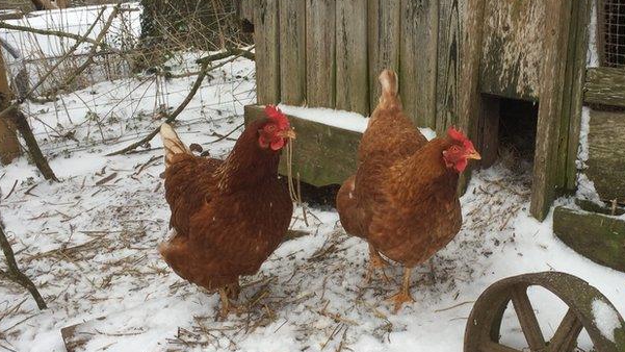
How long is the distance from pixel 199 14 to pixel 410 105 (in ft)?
13.1

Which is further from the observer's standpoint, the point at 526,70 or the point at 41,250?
the point at 41,250

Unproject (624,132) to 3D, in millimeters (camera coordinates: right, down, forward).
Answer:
(1632, -226, 3263)

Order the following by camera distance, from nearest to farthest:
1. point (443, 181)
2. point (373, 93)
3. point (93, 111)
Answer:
1. point (443, 181)
2. point (373, 93)
3. point (93, 111)

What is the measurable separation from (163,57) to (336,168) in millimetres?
3032

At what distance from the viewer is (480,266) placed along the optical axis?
3546 mm

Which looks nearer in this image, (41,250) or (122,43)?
(41,250)

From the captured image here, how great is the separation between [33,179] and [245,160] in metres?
3.12

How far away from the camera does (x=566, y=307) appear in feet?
10.0

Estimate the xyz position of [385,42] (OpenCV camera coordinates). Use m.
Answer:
(0.49, -0.90, 4.33)

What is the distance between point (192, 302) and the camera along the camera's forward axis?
3681mm

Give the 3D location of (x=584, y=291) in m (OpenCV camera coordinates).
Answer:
(1.04, 0.44, 2.38)

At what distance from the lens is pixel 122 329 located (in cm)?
349

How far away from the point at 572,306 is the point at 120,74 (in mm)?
6656

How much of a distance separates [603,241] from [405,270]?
1.07 metres

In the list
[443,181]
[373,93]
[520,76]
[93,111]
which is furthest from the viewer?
[93,111]

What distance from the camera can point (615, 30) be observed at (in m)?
3.53

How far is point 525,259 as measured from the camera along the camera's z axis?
134 inches

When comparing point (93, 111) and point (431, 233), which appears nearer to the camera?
point (431, 233)

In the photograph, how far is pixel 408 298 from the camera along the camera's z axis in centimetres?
340

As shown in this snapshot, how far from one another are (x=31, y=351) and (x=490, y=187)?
276 cm

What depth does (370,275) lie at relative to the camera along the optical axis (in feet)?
12.1

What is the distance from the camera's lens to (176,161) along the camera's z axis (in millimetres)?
3638
